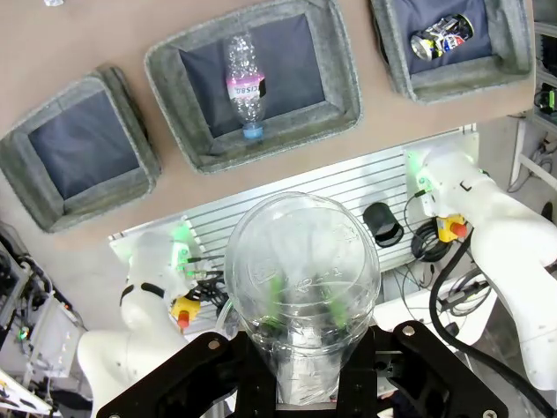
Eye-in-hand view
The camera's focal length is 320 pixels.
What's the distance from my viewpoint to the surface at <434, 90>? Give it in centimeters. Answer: It's about 48.7 centimeters away.
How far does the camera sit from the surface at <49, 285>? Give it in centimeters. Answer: The depth is 184.0 centimeters.
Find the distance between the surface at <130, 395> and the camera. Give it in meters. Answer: 0.077 meters from the camera.
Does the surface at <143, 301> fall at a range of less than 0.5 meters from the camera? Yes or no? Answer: no
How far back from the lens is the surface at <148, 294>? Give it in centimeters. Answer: Depth: 64.7 centimeters.
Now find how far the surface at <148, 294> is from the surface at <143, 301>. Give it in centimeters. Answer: The distance is about 2.2 centimeters.
